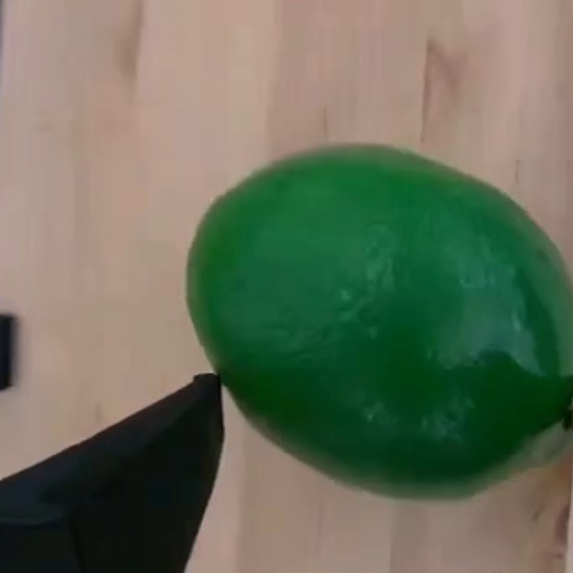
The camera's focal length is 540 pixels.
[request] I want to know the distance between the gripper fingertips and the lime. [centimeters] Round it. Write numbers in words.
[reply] three centimetres
